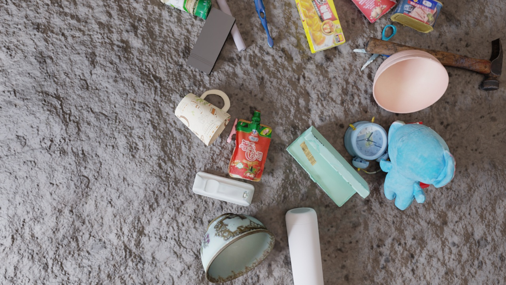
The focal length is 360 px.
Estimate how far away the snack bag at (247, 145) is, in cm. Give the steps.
Endpoints: (255, 110), (245, 179)
Actual size: about 15.4 cm
Size in the image = sqrt((255 - 245)^2 + (179 - 110)^2) = 70 px
Distance from the camera = focal length * actual size / size in the image = 360 * 15.4 / 70 = 79.2 cm
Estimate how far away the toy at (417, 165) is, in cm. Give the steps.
Endpoints: (400, 121), (401, 210)
Actual size: about 17.7 cm
Size in the image = sqrt((401 - 400)^2 + (210 - 121)^2) = 89 px
Distance from the camera = focal length * actual size / size in the image = 360 * 17.7 / 89 = 71.6 cm
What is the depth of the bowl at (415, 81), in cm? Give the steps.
Endpoints: (373, 81), (448, 81)
Actual size: about 16.4 cm
Size in the image = 448 - 373 = 75 px
Distance from the camera = focal length * actual size / size in the image = 360 * 16.4 / 75 = 78.7 cm
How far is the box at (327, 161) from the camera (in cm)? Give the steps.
Endpoints: (302, 133), (364, 198)
Actual size: about 20.0 cm
Size in the image = sqrt((364 - 302)^2 + (198 - 133)^2) = 90 px
Distance from the camera = focal length * actual size / size in the image = 360 * 20.0 / 90 = 80.0 cm
